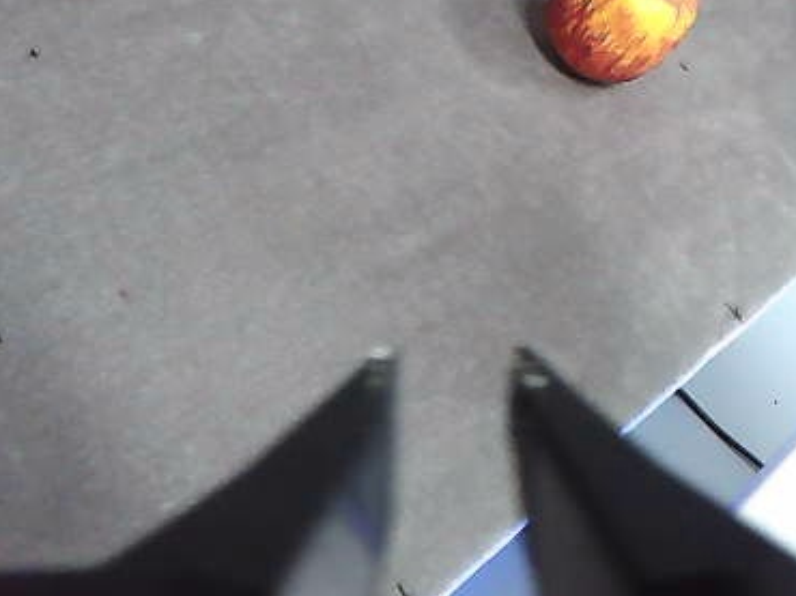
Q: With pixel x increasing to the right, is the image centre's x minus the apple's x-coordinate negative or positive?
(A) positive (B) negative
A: (B)
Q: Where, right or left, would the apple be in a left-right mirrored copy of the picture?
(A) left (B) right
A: (A)
